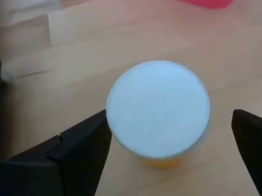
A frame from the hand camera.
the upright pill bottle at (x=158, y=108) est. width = 43 millimeters
